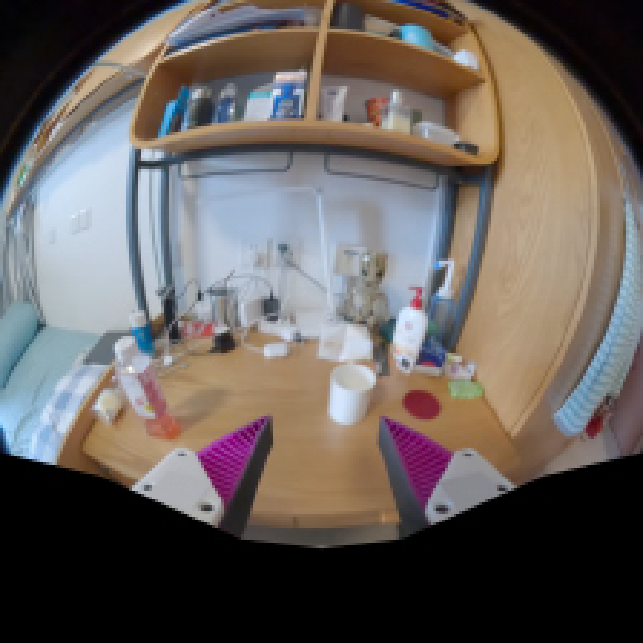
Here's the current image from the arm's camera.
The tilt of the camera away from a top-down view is 62 degrees.
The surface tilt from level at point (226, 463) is 25 degrees.
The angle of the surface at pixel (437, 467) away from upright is 59 degrees.
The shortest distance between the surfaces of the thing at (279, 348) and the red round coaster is 29 centimetres.
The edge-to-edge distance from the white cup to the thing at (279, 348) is 18 centimetres.
